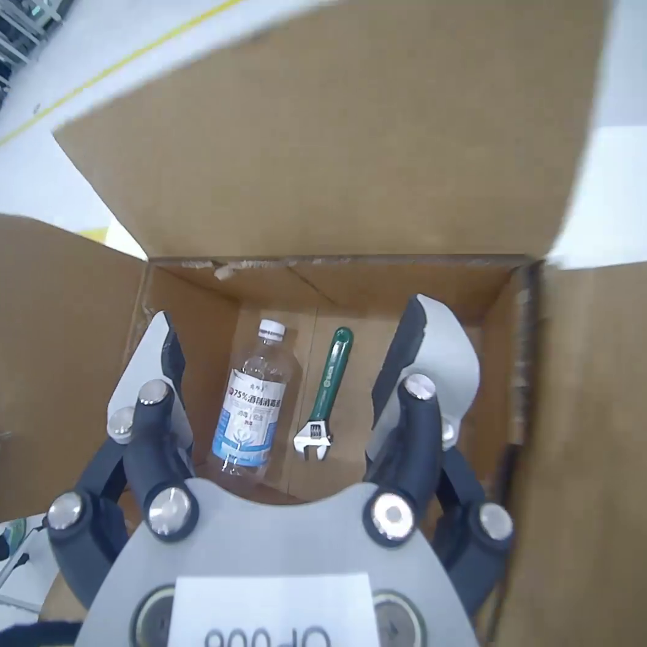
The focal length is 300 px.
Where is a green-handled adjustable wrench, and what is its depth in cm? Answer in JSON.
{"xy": [323, 391], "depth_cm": 33.1}
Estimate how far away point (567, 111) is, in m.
0.10
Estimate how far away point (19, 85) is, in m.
3.04
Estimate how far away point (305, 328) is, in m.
0.36
